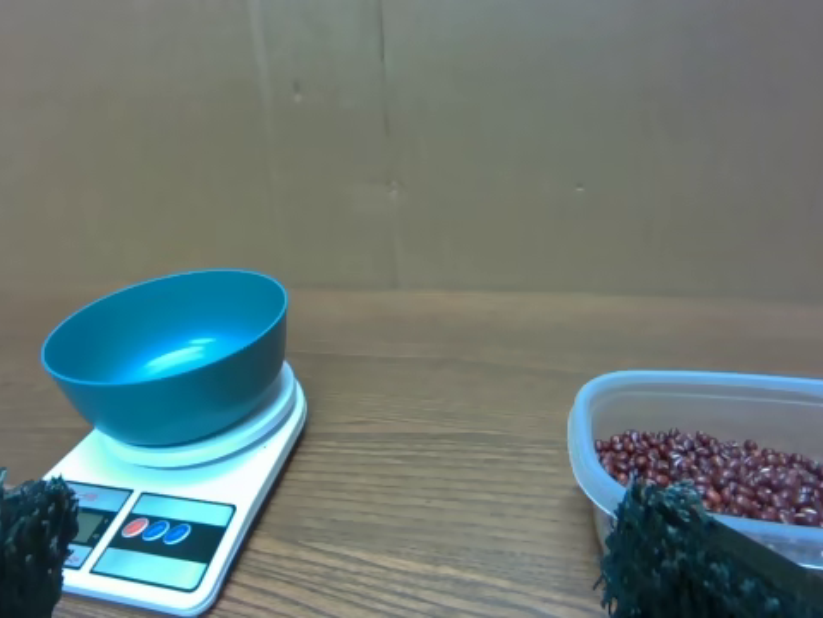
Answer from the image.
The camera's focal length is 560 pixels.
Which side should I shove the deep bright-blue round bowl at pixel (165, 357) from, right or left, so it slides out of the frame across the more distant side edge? left
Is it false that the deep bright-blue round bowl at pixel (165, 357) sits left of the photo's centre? no
